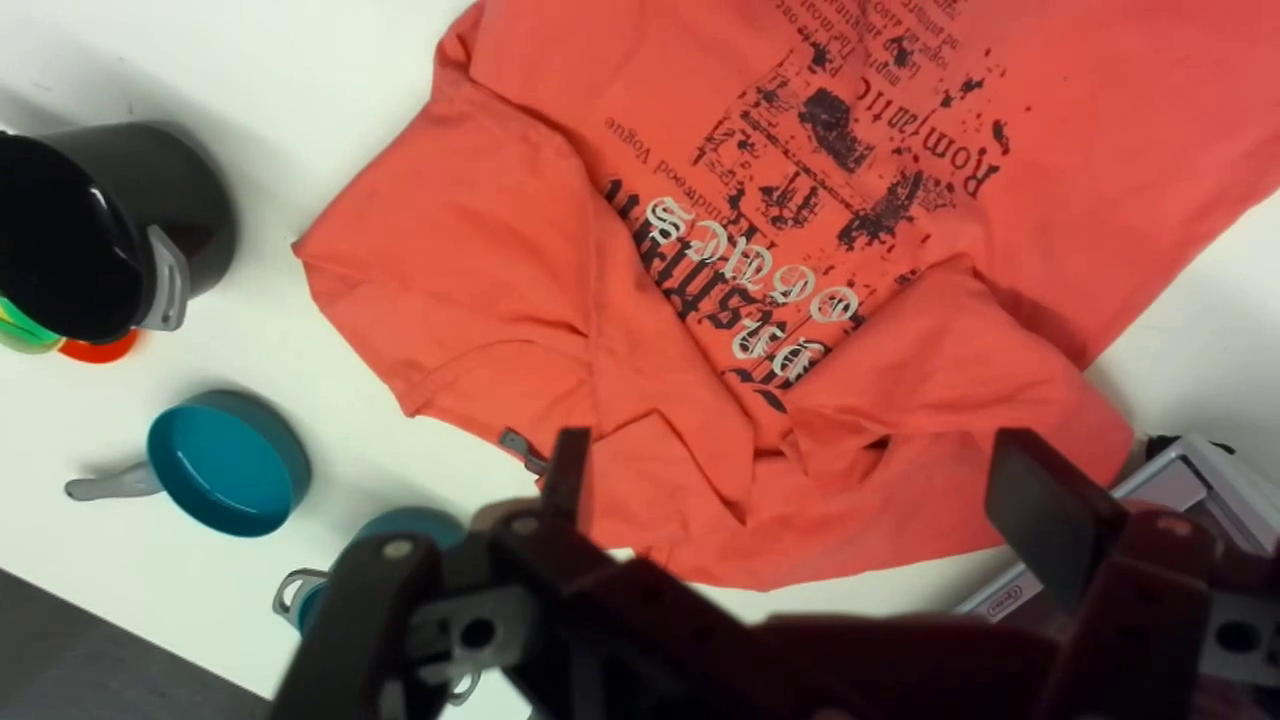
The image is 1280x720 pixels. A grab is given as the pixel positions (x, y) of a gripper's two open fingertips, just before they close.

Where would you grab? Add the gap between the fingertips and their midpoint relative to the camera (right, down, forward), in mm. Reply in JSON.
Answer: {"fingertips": [[226, 462], [326, 488]], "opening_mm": 79, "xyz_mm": [-272, 84, 545]}

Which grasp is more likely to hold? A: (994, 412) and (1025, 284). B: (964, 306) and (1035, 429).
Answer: A

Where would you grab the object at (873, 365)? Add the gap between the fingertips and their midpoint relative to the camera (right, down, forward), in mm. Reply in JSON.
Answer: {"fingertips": [[959, 433], [1046, 299]], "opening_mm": 89, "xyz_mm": [197, 4, 405]}

